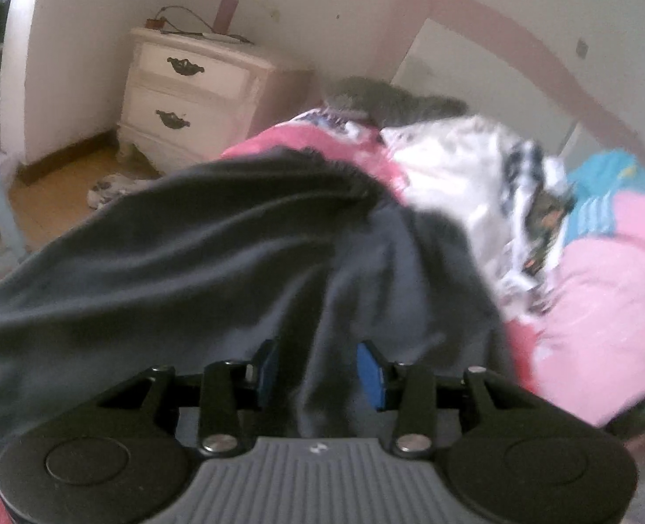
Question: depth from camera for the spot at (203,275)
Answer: The spot at (203,275) sits about 0.251 m away.

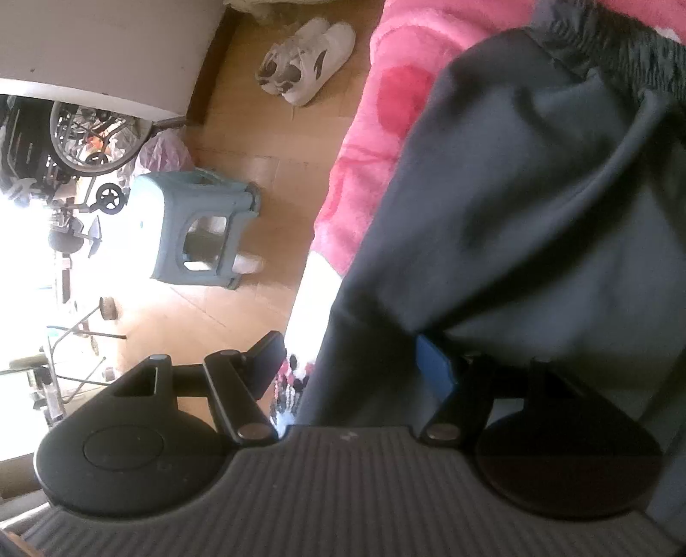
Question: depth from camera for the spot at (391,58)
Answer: The spot at (391,58) sits about 0.172 m away.

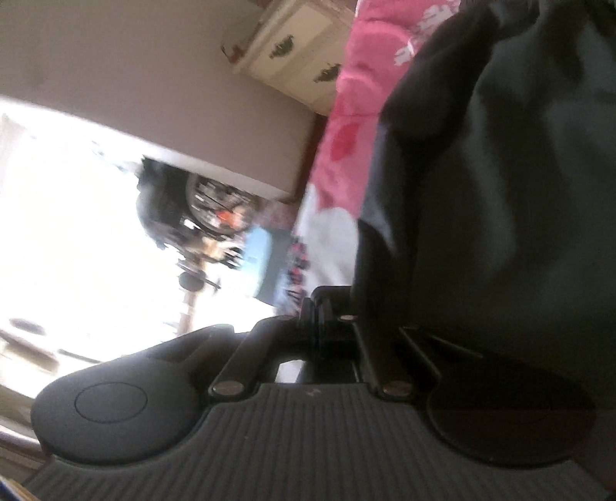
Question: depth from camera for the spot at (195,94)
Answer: The spot at (195,94) sits about 0.989 m away.

